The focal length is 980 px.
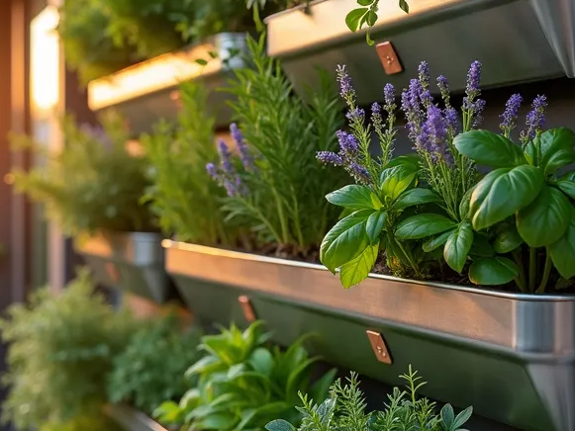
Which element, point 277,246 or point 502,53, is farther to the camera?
point 277,246

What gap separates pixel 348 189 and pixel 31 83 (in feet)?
16.8

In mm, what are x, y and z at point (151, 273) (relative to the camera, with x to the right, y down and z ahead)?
(-391, 167, 2821)

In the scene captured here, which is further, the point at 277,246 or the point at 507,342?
the point at 277,246

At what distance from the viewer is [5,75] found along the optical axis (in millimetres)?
6873

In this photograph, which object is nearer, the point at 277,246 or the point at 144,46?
the point at 277,246

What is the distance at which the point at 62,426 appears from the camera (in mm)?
3255

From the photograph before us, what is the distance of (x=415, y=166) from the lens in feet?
4.48

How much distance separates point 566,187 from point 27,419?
99.2 inches

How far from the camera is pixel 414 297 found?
1.37 m

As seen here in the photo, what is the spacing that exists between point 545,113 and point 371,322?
402mm

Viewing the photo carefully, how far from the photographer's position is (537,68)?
51.9 inches

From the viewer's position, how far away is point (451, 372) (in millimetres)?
1376

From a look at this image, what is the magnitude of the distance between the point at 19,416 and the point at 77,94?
1699mm

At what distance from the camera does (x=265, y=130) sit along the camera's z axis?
1780 mm

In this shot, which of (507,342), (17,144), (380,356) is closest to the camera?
(507,342)

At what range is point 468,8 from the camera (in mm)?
1314

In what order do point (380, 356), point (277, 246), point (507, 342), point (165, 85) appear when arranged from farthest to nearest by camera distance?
point (165, 85), point (277, 246), point (380, 356), point (507, 342)

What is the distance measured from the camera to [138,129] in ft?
10.3

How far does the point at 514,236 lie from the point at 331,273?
14.5 inches

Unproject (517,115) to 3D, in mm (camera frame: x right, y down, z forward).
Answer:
(329, -144, 1432)

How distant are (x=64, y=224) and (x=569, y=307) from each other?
89.7 inches

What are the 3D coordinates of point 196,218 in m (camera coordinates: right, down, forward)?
(-0.21, 0.01, 2.25)
